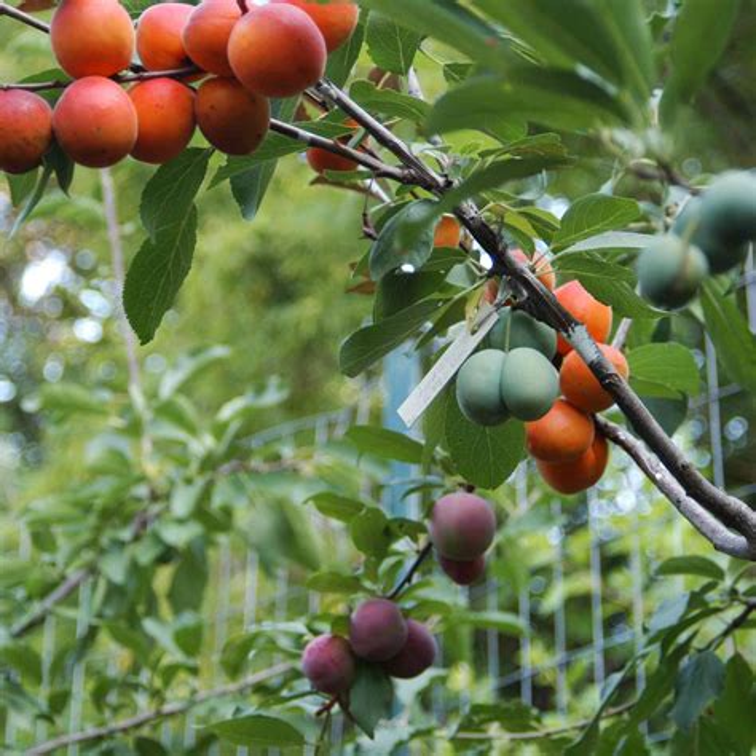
Compute the norm of the vector from the dark green leaf seen at <158, 276> to the white plastic label tag seen at <448, 366>.
1. 46.7 cm
2. 16.3 cm
3. 23.1 cm
4. 32.9 cm
Answer: 2
Could you check if the ripening fruit seen at <96, 122> is closer to the camera than 50 cm?
1. No
2. Yes
Answer: 1
I'd like the distance from the camera to the white plastic label tag.
1. 93.6 cm
2. 47.8 cm
3. 183.2 cm
Answer: 1
Which is more close to camera, the surface at <590, 397> or the green leaf seen at <527, 102>?
1. the green leaf seen at <527, 102>
2. the surface at <590, 397>
Answer: 1
Now find how far the cluster of plums seen at <546, 385> is from the green leaf seen at <527, 102>.
1. 32.2 cm
2. 10.3 cm
3. 18.3 cm
4. 56.8 cm
Answer: 3
Find the depth of the unripe green fruit seen at <482, 388>.
1. 37.4 cm
2. 92.0 cm
3. 58.6 cm
Answer: 2
